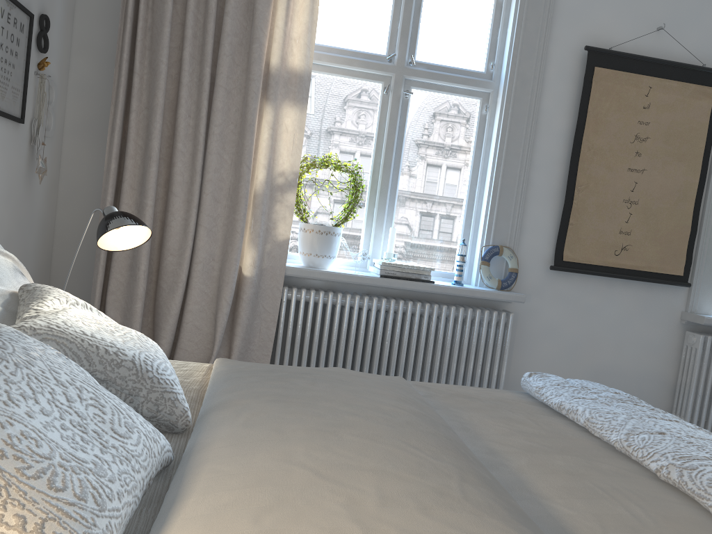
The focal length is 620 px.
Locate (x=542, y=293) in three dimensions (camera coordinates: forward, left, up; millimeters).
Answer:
(3224, -976, -77)

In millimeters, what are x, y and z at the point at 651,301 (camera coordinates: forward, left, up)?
(3303, -1581, -124)

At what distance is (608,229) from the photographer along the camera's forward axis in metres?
3.20

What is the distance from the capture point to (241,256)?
2804 mm

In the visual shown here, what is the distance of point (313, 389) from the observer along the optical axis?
1.30 meters

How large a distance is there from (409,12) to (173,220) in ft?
5.11

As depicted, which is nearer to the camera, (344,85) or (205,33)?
(205,33)

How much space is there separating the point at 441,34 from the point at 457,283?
1.28m

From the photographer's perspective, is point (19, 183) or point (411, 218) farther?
point (411, 218)

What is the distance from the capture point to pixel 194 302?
107 inches

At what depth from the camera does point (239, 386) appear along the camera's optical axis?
1325mm

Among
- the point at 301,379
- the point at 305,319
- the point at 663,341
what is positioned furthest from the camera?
the point at 663,341

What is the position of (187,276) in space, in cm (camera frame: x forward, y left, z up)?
(271, 74, 1)

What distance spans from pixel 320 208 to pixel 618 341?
5.71 ft

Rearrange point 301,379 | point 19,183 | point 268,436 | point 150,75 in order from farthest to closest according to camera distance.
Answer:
1. point 150,75
2. point 19,183
3. point 301,379
4. point 268,436

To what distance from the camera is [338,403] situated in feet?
3.95

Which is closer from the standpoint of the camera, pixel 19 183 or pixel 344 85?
pixel 19 183

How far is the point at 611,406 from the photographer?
1.55m

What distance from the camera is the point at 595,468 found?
1.19 metres

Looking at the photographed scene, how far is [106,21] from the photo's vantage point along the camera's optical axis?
284 centimetres

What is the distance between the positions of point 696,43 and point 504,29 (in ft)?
3.32

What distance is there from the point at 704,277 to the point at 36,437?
3446mm

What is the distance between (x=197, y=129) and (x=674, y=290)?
2587 millimetres
